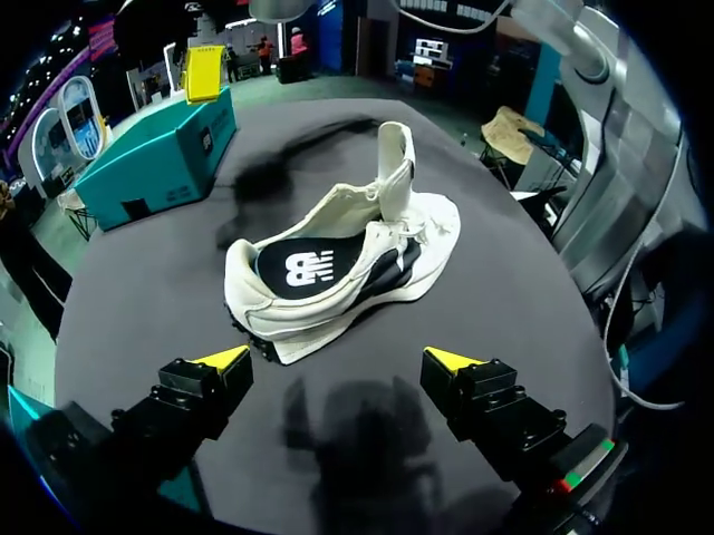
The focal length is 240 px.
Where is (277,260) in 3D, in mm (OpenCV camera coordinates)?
(-56, -5, 178)

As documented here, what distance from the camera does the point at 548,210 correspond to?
76.5 cm

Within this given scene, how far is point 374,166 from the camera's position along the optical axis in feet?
1.362

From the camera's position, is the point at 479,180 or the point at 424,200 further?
the point at 479,180

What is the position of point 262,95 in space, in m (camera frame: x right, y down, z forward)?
(-1.505, -3.001, 3.115)

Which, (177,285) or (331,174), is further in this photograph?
(331,174)

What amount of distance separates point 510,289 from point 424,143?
1.356 ft

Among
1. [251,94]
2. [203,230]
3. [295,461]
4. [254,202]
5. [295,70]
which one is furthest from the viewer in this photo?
[295,70]

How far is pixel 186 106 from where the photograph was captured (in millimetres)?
430

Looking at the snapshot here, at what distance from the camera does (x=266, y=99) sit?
2.907 metres

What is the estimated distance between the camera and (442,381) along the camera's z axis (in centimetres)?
8.2

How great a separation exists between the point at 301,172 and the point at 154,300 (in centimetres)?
32.2

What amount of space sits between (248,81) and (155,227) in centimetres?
653.5

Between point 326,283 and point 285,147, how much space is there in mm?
409

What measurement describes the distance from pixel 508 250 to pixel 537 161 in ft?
3.295

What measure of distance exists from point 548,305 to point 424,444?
26.4 cm

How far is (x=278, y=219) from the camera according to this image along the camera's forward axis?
1.058 ft

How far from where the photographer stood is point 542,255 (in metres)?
0.309

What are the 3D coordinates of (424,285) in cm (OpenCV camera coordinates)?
(8.2, 2.1, 24.9)

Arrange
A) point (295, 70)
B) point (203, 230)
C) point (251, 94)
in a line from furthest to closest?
point (295, 70) > point (251, 94) > point (203, 230)

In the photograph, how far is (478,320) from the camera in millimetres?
242

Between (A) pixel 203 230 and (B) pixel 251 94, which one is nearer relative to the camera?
(A) pixel 203 230

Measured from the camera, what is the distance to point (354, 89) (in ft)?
10.877
